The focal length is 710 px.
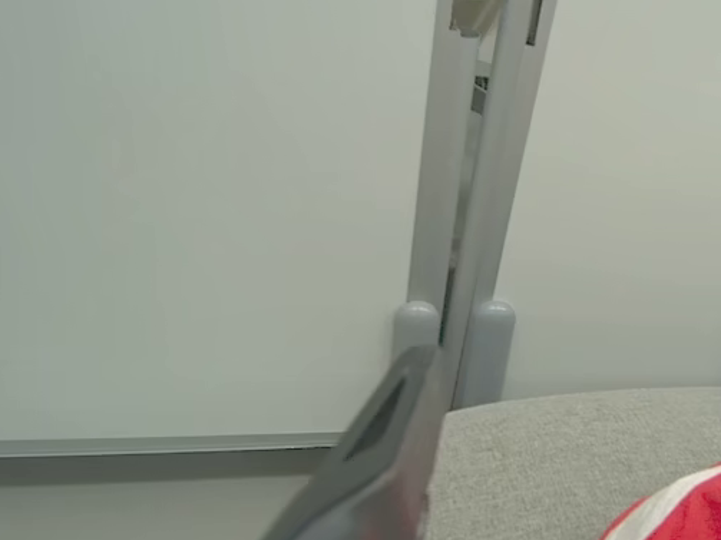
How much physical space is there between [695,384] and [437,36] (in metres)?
0.461

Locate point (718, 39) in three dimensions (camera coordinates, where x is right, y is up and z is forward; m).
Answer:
(0.273, 0.183, 0.506)

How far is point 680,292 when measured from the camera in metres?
0.637

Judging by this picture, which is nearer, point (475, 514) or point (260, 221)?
point (475, 514)

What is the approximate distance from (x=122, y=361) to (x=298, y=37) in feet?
1.033

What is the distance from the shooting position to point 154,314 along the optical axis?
63.2 cm

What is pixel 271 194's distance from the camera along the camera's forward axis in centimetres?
57.7

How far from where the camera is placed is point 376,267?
61.4 centimetres

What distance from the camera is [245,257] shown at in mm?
606

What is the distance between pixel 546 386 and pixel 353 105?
34.2cm

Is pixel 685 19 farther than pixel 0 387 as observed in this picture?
No

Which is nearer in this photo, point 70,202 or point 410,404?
point 410,404

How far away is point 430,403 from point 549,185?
506 mm

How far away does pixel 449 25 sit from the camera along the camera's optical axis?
511 mm

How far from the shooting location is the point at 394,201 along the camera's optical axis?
22.90 inches

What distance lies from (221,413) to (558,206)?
0.360 meters

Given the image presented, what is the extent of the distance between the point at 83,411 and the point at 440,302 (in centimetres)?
32.1

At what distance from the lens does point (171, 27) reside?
0.512 m

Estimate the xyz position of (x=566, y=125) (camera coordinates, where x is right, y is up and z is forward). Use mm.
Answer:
(161, 117, 547)

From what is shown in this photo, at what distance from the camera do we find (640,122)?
54.5cm

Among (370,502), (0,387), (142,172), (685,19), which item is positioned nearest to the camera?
(370,502)

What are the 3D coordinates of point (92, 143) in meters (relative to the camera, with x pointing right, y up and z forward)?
(-0.178, 0.086, 0.554)

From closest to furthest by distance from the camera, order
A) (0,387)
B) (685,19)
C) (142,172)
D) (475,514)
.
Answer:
(475,514), (685,19), (142,172), (0,387)
